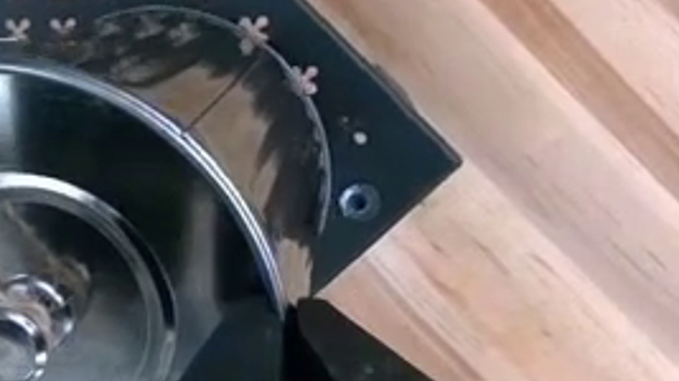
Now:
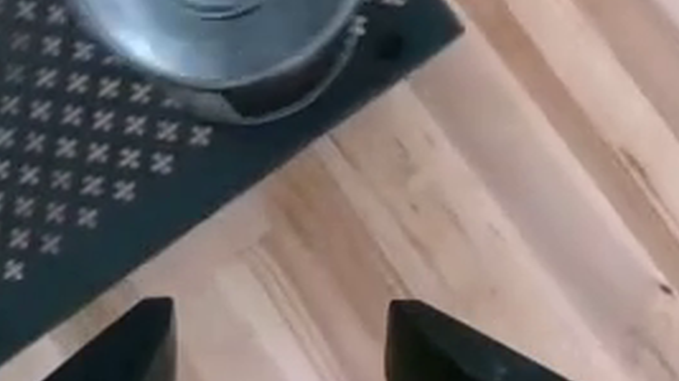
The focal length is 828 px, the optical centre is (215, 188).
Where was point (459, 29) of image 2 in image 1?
[450, 161]
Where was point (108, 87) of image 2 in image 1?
hidden
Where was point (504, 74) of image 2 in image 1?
[533, 67]
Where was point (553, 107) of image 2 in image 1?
[600, 101]
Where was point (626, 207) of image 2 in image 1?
out of view
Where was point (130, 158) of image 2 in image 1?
out of view
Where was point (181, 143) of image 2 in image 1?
hidden
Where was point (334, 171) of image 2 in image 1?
hidden
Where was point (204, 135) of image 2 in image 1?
hidden
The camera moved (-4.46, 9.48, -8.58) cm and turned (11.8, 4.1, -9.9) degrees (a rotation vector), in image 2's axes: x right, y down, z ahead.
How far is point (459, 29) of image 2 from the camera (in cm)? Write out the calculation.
Same point in image 1: (450, 161)
Lens distortion: small
Corrected for the turn = (450, 161) rotated by (-11.8, -4.1, 9.9) degrees = (377, 367)
Parallax in y = 367 − 29 = 338 px
Pixels from centre = 367 − 188 = 179 px
Depth = (focal length × move down − pixels from centre × move ahead) / parallax = (828 × 9.48 − 179 × (-8.58)) / 338 = (7849.44 − (-1535.82)) / 338 = 9385.26 / 338 = 27.8 cm
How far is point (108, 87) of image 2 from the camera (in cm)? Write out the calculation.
Same point in image 1: hidden, so can't triangulate
Depth by eye ≈ 28.8 cm
